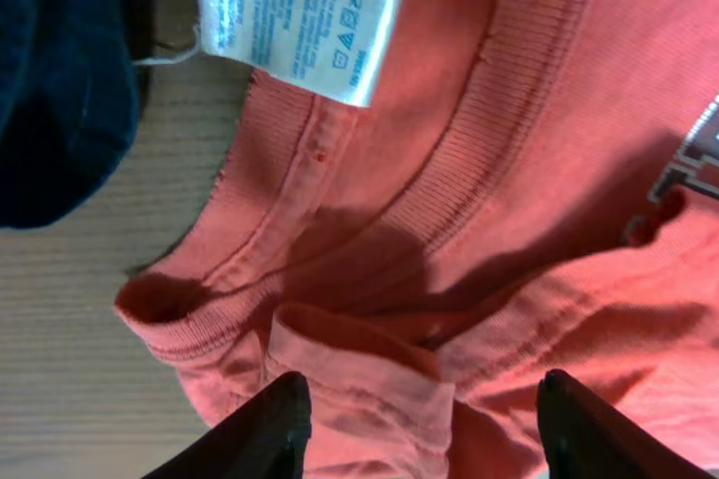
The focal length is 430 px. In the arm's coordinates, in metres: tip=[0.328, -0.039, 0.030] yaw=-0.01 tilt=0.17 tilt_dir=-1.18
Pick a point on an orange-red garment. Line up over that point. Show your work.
Orange-red garment: pixel (405, 264)
Where the gripper would land: (413, 277)
Gap right in the image ≈ -0.002 m
Gap up in the image ≈ 0.005 m
Image right, in the arm's axes = (cos(yaw), sin(yaw)) = (cos(-0.01), sin(-0.01)) = (1.000, -0.010)
Image up, in the arm's axes = (-sin(yaw), cos(yaw)) = (0.010, 1.000)
Move = gap right × image right + gap up × image up = -0.002 × (1.000, -0.010) + 0.005 × (0.010, 1.000) = (-0.002, 0.005) m
Goal = tip + move = (0.328, -0.039) + (-0.002, 0.005) = (0.326, -0.034) m
Length of the move = √((-0.002)² + 0.005²) = 0.005 m
Already lined up (within 0.02 m)? 0.005 < 0.02, so yes
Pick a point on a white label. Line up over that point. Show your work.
White label: pixel (313, 40)
Where the gripper would land: (413, 277)
Gap right in the image ≈ -0.019 m
Gap up in the image ≈ 0.066 m
Image right, in the arm's axes = (cos(yaw), sin(yaw)) = (cos(-0.01), sin(-0.01)) = (1.000, -0.010)
Image up, in the arm's axes = (-sin(yaw), cos(yaw)) = (0.010, 1.000)
Move = gap right × image right + gap up × image up = -0.019 × (1.000, -0.010) + 0.066 × (0.010, 1.000) = (-0.018, 0.066) m
Goal = tip + move = (0.328, -0.039) + (-0.018, 0.066) = (0.310, 0.027) m
Length of the move = √((-0.018)² + 0.066²) = 0.068 m
Already lined up (within 0.02 m)? 0.068 ≥ 0.02, so no
